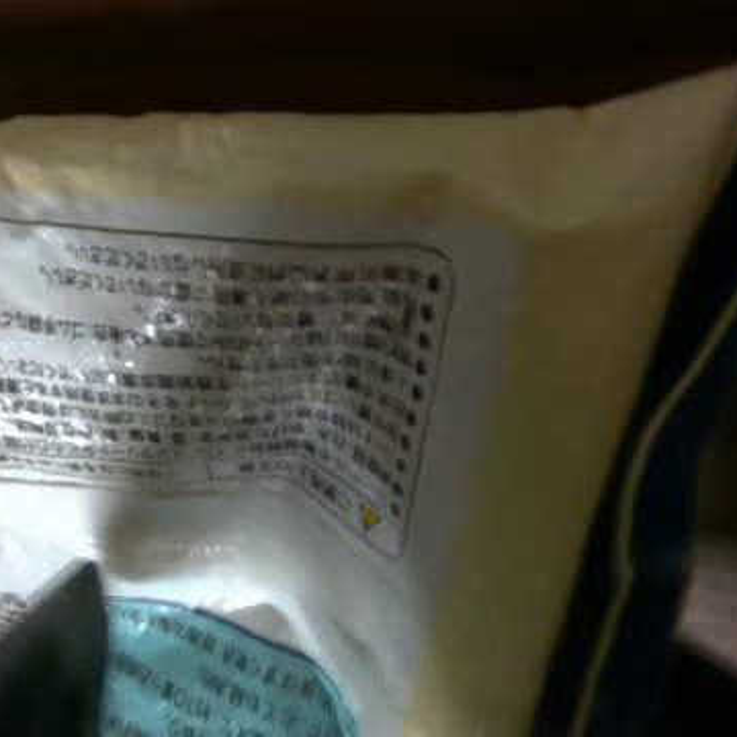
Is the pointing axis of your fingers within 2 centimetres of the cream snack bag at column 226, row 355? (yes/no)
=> no
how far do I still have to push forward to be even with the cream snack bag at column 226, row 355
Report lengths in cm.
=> 0.9
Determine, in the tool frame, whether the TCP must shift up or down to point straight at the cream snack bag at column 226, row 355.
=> up
